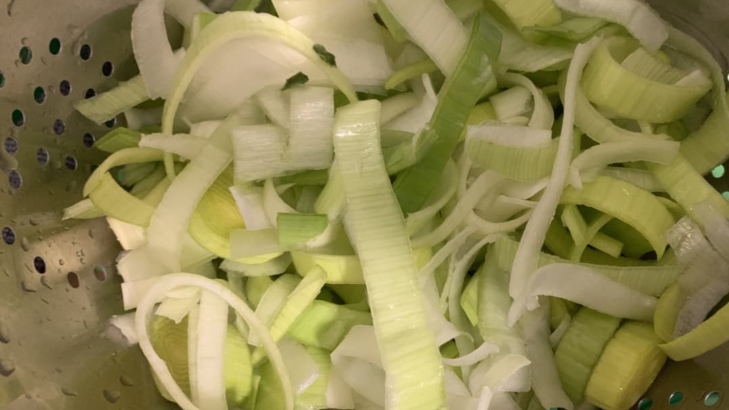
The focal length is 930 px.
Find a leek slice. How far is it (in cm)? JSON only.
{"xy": [550, 189], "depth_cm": 25.5}
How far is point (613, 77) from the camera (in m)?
0.258
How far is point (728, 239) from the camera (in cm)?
25.3
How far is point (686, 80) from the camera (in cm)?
26.3
